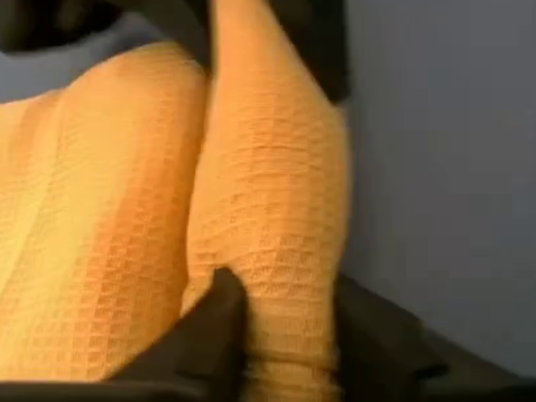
Question: If you want to line up with the cloth at (33, 220), is it a left or a right move? Tell me briefly.
Answer: It's left for the cloth at (33, 220).

Question: tcp to the cloth at (33, 220) along the approach axis, how far
Tell me briefly.
Answer: 57 mm along the approach axis.

